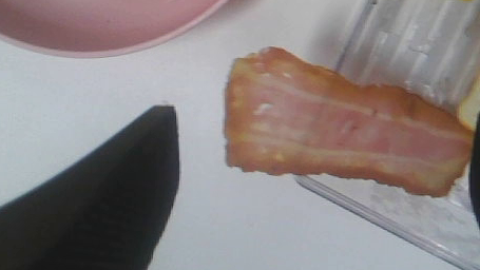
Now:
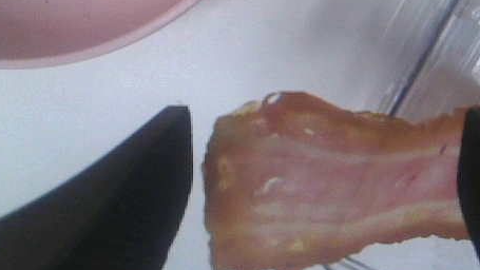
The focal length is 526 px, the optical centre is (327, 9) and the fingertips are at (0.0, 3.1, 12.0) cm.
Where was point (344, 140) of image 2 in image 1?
[307, 83]
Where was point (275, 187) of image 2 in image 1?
[266, 110]
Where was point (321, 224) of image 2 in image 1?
[294, 143]
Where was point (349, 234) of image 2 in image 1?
[312, 157]
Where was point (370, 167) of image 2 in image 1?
[324, 106]
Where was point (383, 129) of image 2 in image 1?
[331, 80]
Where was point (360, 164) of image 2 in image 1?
[317, 102]
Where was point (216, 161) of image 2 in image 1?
[233, 88]
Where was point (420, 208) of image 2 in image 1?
[361, 155]
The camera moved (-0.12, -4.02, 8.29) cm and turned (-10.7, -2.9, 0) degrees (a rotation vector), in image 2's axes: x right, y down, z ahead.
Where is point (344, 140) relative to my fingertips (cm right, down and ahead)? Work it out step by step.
Match in image 1: (307, 83)
Lens distortion: small
Without the rotation = (307, 83) rotated by (10.7, 2.9, 0) degrees = (334, -16)
Disparity in y = -16 − 140 = -156 px
Pixels from centre = -16 − 9 = -25 px
Depth = (focal length × move down − pixels from centre × move ahead) / disparity = (526 × (-4.02) − (-25) × 8.29) / (-156) = (-2114.52 − (-207.25)) / (-156) = -1907.27 / (-156) = 12.2 cm
Right of the camera = (x − centre x) × depth / focal length = (344 − 327) × 12.2 / 526 = 0.4 cm
Down from the camera = (y − centre y) × depth / focal length = (140 − 9) × 12.2 / 526 = 3.0 cm
Offset = (right, down, depth) − fingertips = (0.4, 3.0, 12.2) − (0.0, 3.1, 12.0) = (0.4, -0.1, 0.2) cm
Would the fingertips close on that exact spot? yes
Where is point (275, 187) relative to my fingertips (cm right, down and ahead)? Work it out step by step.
Match in image 1: (266, 110)
Lens distortion: small
Without the rotation = (266, 110) rotated by (10.7, 2.9, 0) degrees = (294, 10)
Disparity in y = 10 − 187 = -177 px
Pixels from centre = 10 − 9 = 1 px
Depth = (focal length × move down − pixels from centre × move ahead) / disparity = (526 × (-4.02) − 1 × 8.29) / (-177) = (-2114.52 − 8.29) / (-177) = -2122.81 / (-177) = 12.0 cm
Right of the camera = (x − centre x) × depth / focal length = (275 − 327) × 12.0 / 526 = -1.2 cm
Down from the camera = (y − centre y) × depth / focal length = (187 − 9) × 12.0 / 526 = 4.1 cm
Offset = (right, down, depth) − fingertips = (-1.2, 4.1, 12.0) − (0.0, 3.1, 12.0) = (-1.2, 1.0, 0.0) cm
Would the fingertips close on that exact spot? yes
